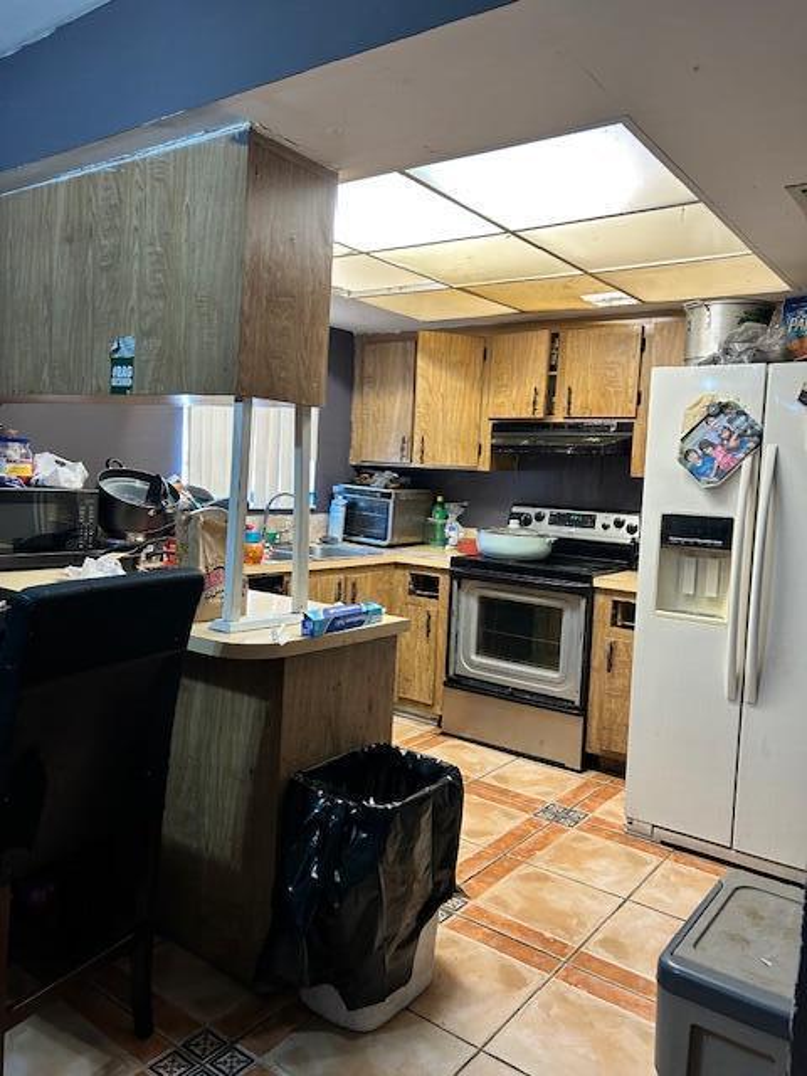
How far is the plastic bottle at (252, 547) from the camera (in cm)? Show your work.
Edges: (253, 523), (253, 565)
Actual size: about 19.1 cm
Size in the image = 565 - 523 = 42 px
Focal length: about 810 px
Depth = focal length * actual size / size in the image = 810 * 19.1 / 42 = 368.4 cm
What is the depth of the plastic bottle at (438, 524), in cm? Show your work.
Edges: (438, 495), (436, 546)
Actual size: about 31.0 cm
Size in the image = sqrt((438 - 436)^2 + (546 - 495)^2) = 51 px
Depth = focal length * actual size / size in the image = 810 * 31.0 / 51 = 492.4 cm
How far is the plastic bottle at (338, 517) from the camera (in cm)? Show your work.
Edges: (339, 493), (334, 541)
Actual size: about 29.1 cm
Size in the image = sqrt((339 - 334)^2 + (541 - 493)^2) = 48 px
Depth = focal length * actual size / size in the image = 810 * 29.1 / 48 = 491.1 cm
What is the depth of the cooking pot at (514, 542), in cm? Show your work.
Edges: (476, 542), (552, 546)
Actual size: about 38.1 cm
Size in the image = sqrt((552 - 476)^2 + (546 - 542)^2) = 76 px
Depth = focal length * actual size / size in the image = 810 * 38.1 / 76 = 406.1 cm
